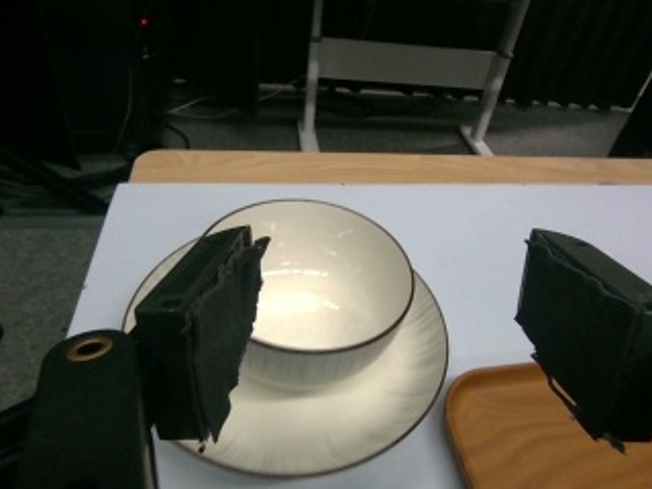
white round bowl (x, y):
(324, 269)
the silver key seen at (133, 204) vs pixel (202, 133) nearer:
not visible
